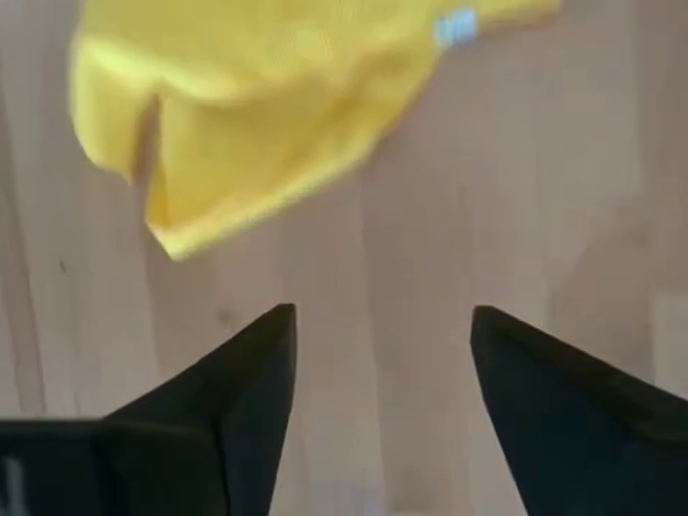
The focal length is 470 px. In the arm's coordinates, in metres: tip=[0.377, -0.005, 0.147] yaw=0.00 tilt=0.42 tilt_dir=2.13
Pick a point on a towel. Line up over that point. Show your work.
Towel: at (247, 99)
Spot straight below the gripper: (413, 287)
Error right in the picture ≈ -0.096 m
Error up in the picture ≈ 0.109 m
Picture right, in the arm's axes = (cos(yaw), sin(yaw)) = (cos(0.00), sin(0.00)) = (1.000, 0.000)
Picture up, in the arm's axes = (-sin(yaw), cos(yaw)) = (0.000, 1.000)
Move = error right · picture right + error up · picture up = -0.096 · (1.000, 0.000) + 0.109 · (0.000, 1.000) = (-0.096, 0.109) m
New position = tip + move = (0.377, -0.005) + (-0.096, 0.109) = (0.281, 0.104) m
Length of the move = √((-0.096)² + 0.109²) = 0.145 m
Lined up before moving (within 0.02 m)? 0.145 ≥ 0.02, so no
